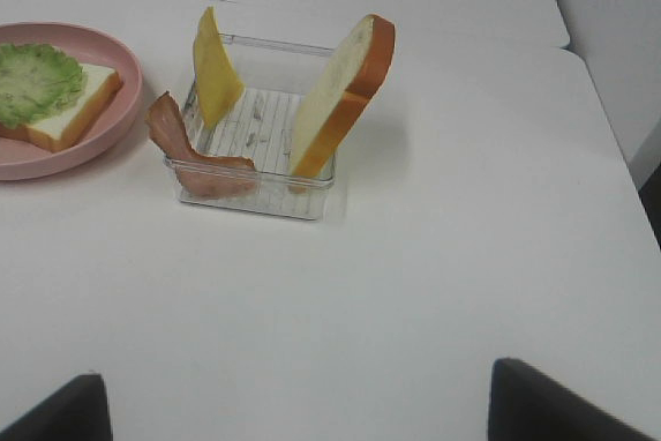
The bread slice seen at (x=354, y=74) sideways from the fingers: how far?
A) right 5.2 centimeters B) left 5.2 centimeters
A
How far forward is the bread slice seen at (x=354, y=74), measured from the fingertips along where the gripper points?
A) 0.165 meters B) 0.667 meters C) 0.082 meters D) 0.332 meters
D
